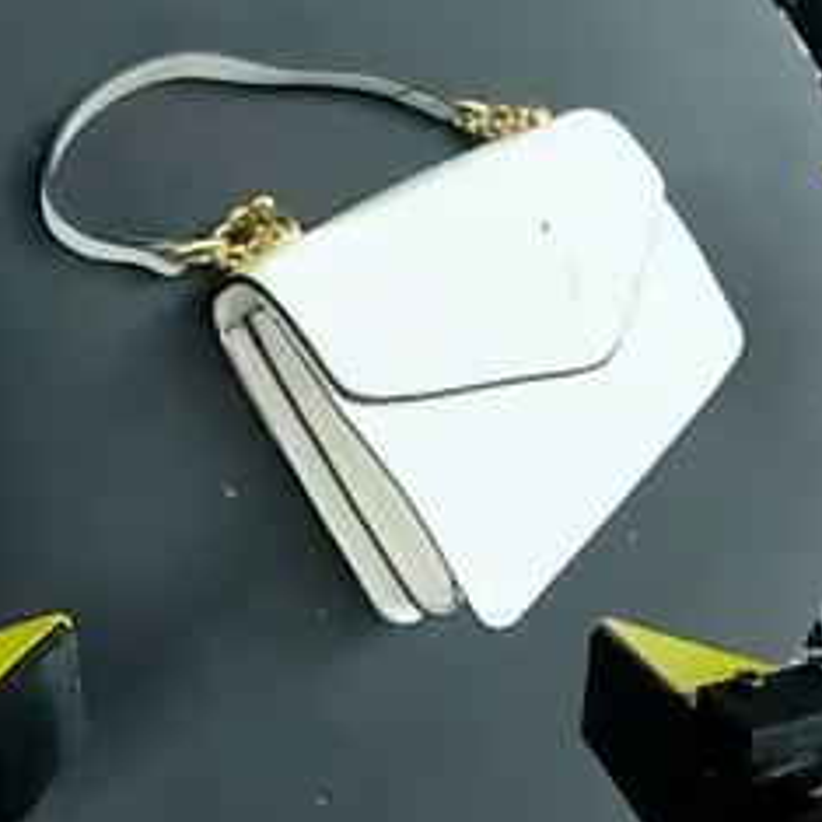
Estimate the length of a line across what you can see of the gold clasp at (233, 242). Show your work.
Real size ≈ 3.3 cm
Endpoints: (198, 265), (281, 213)
Size in the image = sqrt((281 - 198)^2 + (265 - 213)^2) = 98 px
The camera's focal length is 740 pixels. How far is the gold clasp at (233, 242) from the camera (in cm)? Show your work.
Depth = focal length * real size / size in the image = 740 * 3.3 / 98 = 24.9 cm
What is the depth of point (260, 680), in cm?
23.3
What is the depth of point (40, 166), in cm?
23.4
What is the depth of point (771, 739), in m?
0.06
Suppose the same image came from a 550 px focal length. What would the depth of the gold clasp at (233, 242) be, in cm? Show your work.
Depth = focal length * real size / size in the image = 550 * 3.3 / 98 = 18.5 cm
